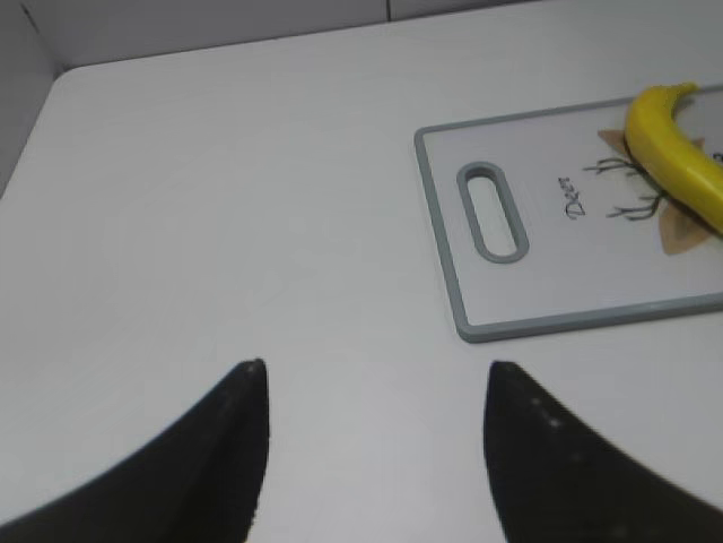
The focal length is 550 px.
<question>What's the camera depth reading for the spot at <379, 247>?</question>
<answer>443 millimetres.</answer>
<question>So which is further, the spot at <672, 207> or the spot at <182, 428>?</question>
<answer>The spot at <672, 207>.</answer>
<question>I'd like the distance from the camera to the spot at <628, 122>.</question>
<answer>468 millimetres.</answer>
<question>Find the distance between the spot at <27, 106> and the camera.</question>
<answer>589 millimetres.</answer>
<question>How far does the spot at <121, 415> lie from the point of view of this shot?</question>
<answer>377 millimetres.</answer>
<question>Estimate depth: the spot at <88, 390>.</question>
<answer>391 millimetres.</answer>
